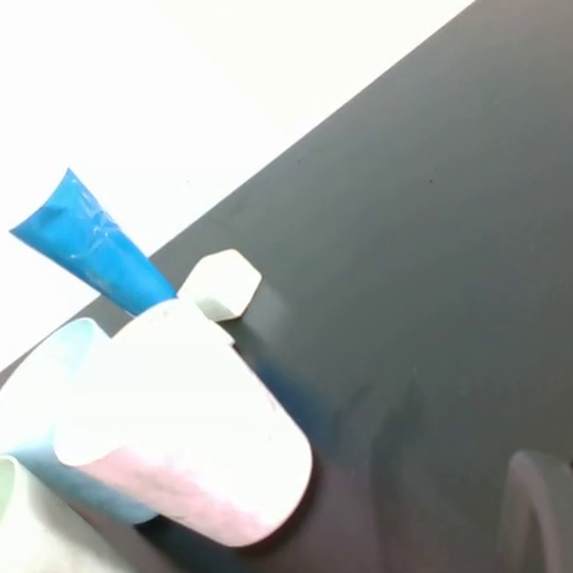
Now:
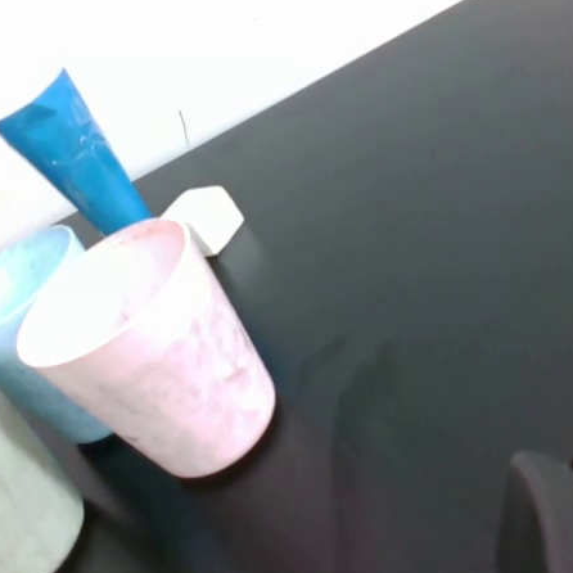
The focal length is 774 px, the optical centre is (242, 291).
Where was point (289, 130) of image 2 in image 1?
[294, 181]
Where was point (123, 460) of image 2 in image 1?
[178, 535]
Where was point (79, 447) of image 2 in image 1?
[135, 528]
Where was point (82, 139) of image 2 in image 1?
[95, 230]
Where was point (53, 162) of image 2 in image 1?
[72, 256]
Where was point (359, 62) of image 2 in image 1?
[351, 103]
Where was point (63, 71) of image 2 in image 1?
[68, 171]
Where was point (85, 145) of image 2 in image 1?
[99, 235]
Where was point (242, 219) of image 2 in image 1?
[260, 276]
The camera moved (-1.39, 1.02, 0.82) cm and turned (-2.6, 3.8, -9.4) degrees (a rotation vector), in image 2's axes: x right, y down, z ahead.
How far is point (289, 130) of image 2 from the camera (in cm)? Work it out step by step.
Same point in image 1: (294, 181)
Lens distortion: small
With the camera's turn undone = (294, 181) rotated by (2.6, -3.8, 9.4) degrees = (263, 151)
Parallax in x = 263 - 289 = -26 px
Pixels from centre = 263 - 242 = 21 px
Depth = (focal length * move right - pixels from centre * move ahead) / parallax = (774 * (-1.39) - 21 * 0.82) / (-26) = (-1075.86 - 17.22) / (-26) = -1093.08 / (-26) = 42.0 cm
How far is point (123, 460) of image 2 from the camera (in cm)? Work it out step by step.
Same point in image 1: (178, 535)
Lens distortion: small
With the camera's turn undone = (178, 535) rotated by (2.6, -3.8, 9.4) degrees = (91, 481)
Parallax in x = 91 - 123 = -32 px
Pixels from centre = 91 - 242 = -151 px
Depth = (focal length * move right - pixels from centre * move ahead) / parallax = (774 * (-1.39) - (-151) * 0.82) / (-32) = (-1075.86 - (-123.82)) / (-32) = -952.04 / (-32) = 29.8 cm
